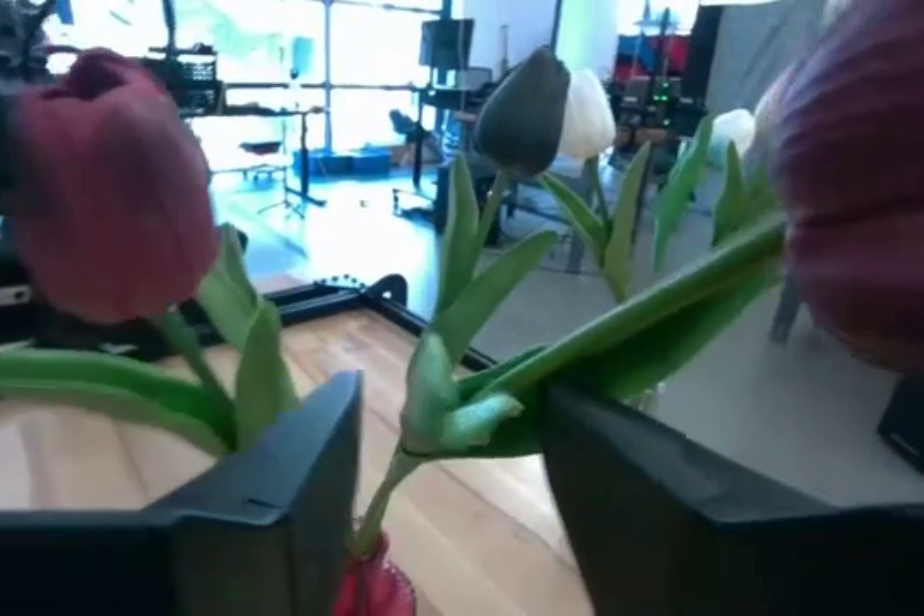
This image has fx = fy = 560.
Measured only along the gripper's pointing direction, how far away from the fingertips is the green leaf seen at (459, 322)? (Unit: millimeters) A rough figure will do.

roughly 94 mm

